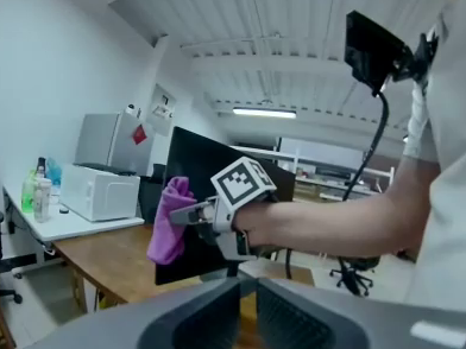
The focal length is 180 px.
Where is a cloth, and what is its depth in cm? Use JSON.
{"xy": [167, 245], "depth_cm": 30.5}
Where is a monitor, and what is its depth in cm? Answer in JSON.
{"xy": [196, 156], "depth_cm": 39.0}
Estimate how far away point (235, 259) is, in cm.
28.1
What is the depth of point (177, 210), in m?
0.310
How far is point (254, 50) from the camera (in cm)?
199.5
